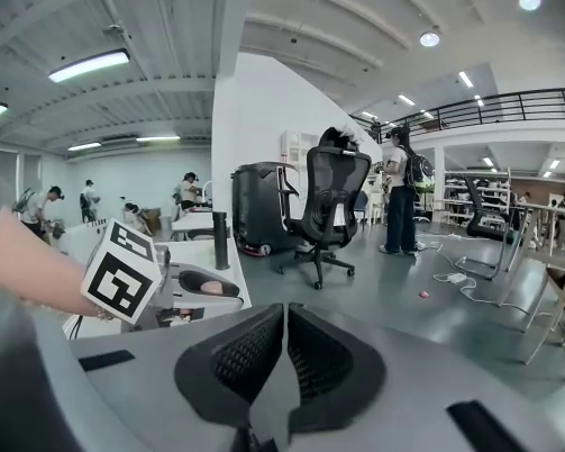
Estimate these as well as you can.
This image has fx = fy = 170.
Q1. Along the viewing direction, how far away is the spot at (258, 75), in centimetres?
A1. It's about 246.0 cm away.

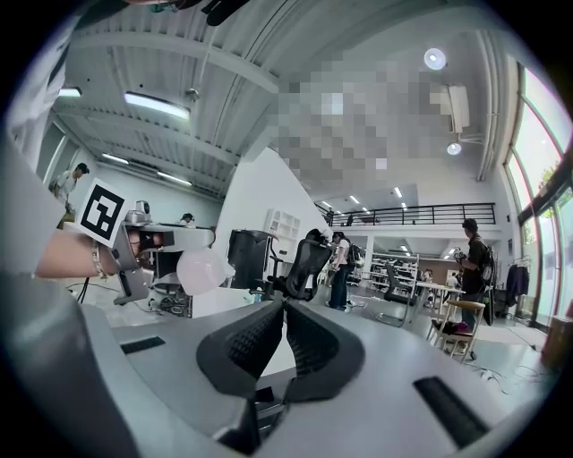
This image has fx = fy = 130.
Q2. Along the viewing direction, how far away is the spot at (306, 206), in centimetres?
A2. It's about 420.8 cm away.

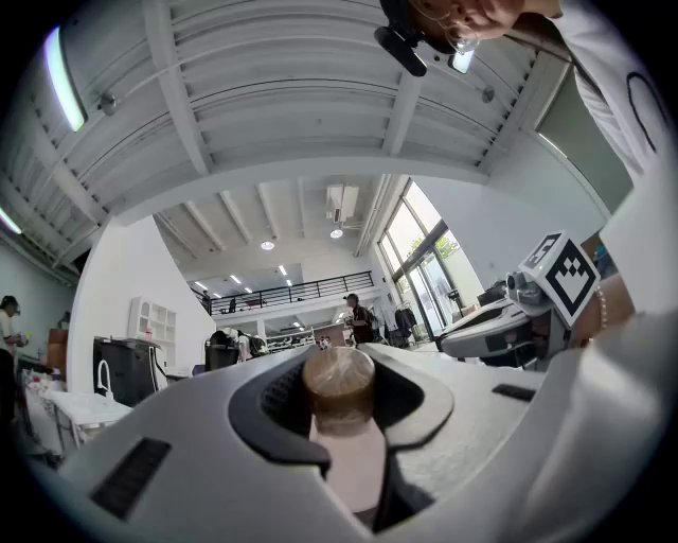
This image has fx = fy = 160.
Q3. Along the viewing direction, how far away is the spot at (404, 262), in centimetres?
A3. It's about 537.6 cm away.

